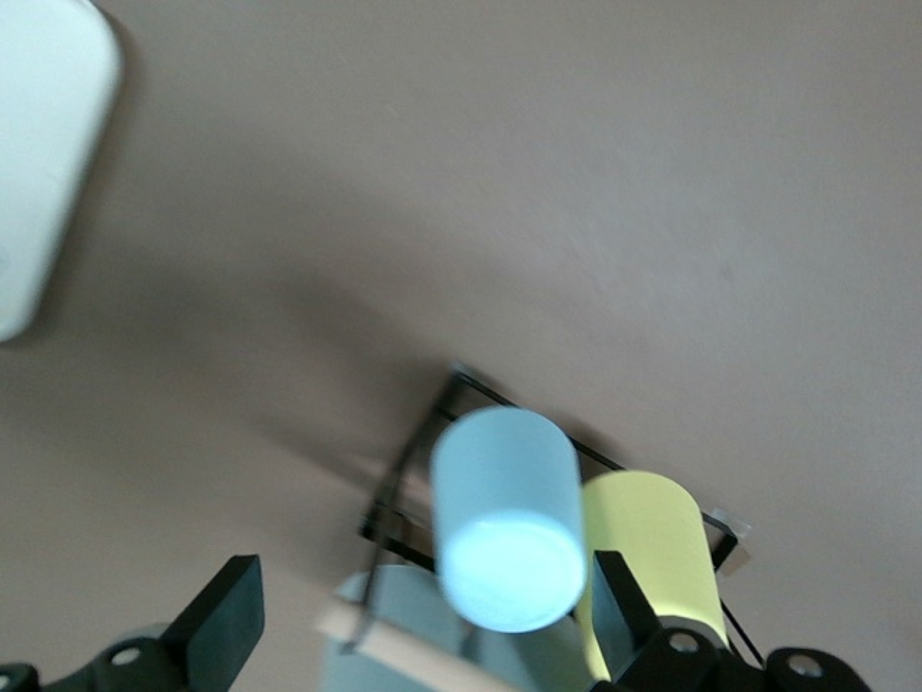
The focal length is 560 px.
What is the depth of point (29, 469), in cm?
37.9
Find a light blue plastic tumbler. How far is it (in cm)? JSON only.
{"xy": [510, 558], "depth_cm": 22.0}
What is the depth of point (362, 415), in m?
0.370
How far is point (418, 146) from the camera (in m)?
0.330
